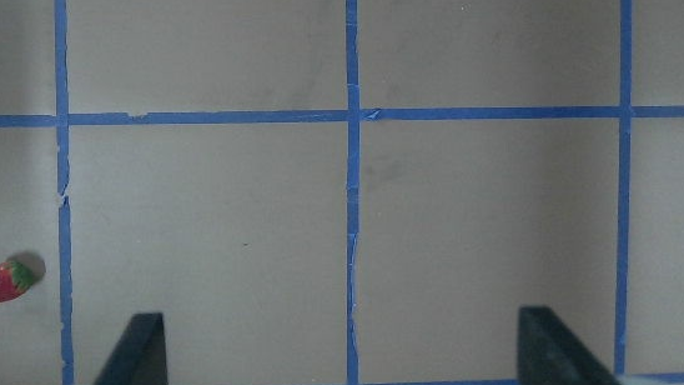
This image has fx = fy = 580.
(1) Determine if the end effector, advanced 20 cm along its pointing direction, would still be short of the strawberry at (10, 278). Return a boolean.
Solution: True
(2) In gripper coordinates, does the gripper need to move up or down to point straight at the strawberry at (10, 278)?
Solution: Down
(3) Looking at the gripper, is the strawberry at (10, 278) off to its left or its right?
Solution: Left
